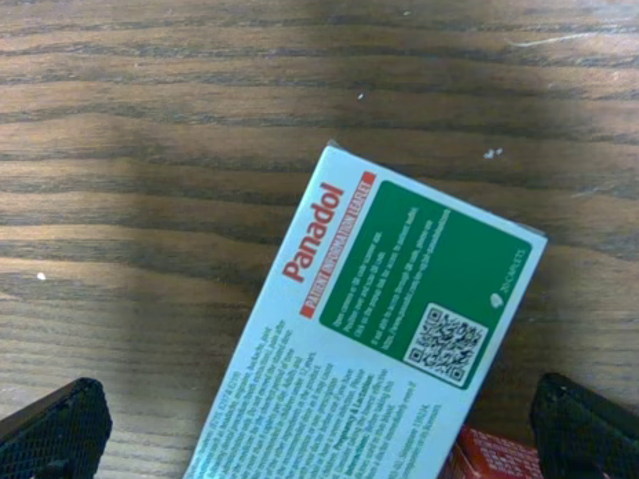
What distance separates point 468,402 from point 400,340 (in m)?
0.02

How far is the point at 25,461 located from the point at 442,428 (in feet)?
0.26

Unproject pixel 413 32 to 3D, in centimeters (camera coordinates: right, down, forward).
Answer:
(2.6, -5.7, 12.4)

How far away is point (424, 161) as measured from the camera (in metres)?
0.12

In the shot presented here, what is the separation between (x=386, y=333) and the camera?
0.312 feet

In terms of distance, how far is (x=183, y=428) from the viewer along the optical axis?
0.413 feet

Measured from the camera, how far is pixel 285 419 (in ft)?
0.32

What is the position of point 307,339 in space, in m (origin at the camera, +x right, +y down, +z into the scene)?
(-0.003, 0.022, 0.097)

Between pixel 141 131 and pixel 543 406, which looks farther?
pixel 141 131

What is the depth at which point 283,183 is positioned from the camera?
12.6 cm

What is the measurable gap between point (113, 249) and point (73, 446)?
0.06 m

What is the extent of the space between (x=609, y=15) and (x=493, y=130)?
0.04 meters

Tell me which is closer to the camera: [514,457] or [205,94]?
[514,457]

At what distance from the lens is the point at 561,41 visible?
11.9 centimetres

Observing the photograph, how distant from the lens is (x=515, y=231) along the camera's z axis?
0.310 feet

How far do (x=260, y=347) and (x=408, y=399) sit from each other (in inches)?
1.31

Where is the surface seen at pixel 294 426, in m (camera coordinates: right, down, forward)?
(-0.006, 0.040, 0.096)

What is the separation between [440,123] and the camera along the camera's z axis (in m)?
0.12

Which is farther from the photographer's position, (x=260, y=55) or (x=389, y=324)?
(x=260, y=55)

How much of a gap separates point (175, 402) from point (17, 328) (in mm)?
55

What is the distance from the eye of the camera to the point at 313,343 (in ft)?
0.32
